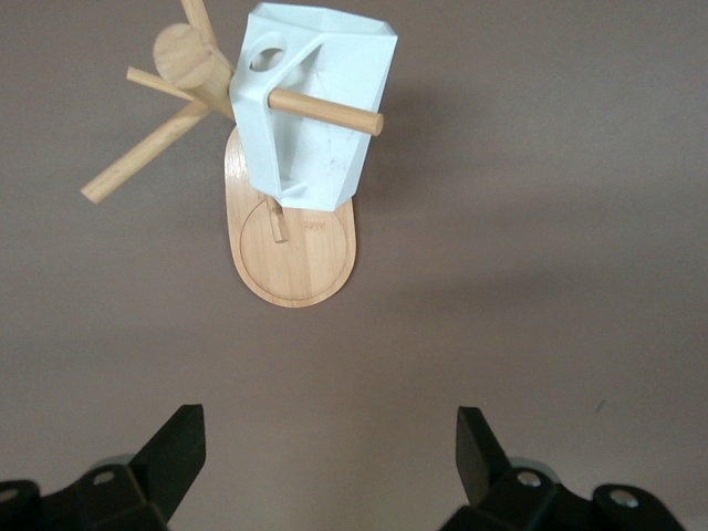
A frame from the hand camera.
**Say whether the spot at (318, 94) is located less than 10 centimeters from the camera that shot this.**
no

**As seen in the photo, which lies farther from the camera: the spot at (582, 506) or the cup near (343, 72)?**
cup near (343, 72)

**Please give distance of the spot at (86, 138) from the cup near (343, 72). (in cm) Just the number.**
38.1

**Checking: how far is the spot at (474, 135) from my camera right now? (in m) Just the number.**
0.464

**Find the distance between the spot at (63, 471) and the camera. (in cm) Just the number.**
53.6

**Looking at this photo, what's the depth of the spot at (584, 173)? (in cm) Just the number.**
47.4

